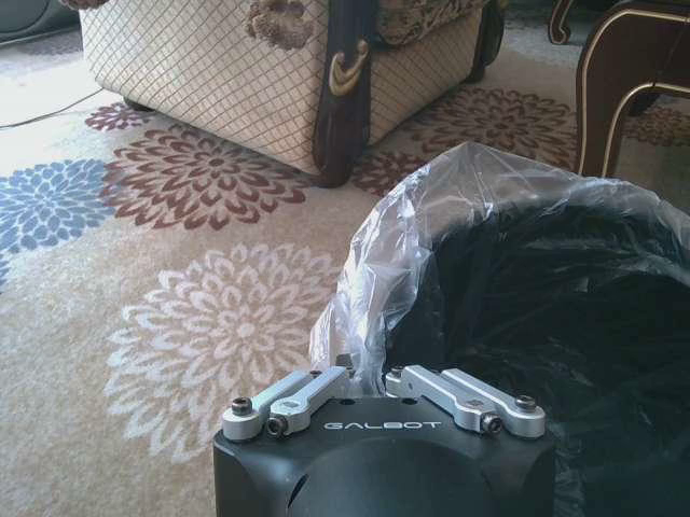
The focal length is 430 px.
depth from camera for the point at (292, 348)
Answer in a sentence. Looking through the camera, the point at (292, 348) is about 68.5 centimeters away.
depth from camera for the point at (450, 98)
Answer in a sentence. Looking through the camera, the point at (450, 98) is about 138.9 centimeters away.
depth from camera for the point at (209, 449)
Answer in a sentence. Looking through the camera, the point at (209, 449) is about 56.7 centimeters away.
